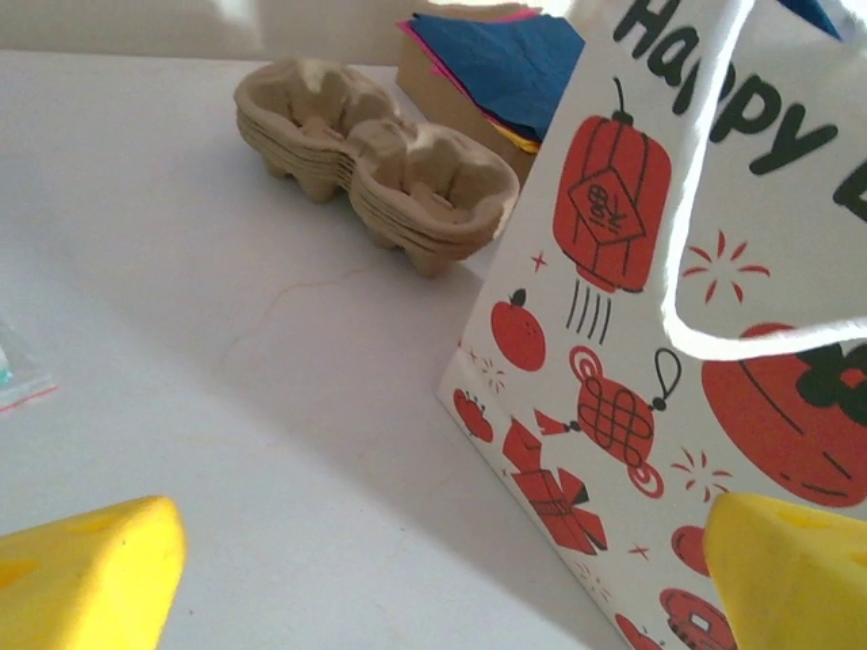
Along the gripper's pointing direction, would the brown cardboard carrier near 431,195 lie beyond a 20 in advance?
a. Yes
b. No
b.
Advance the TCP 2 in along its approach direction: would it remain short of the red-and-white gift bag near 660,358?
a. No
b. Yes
b.
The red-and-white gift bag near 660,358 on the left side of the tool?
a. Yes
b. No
b.
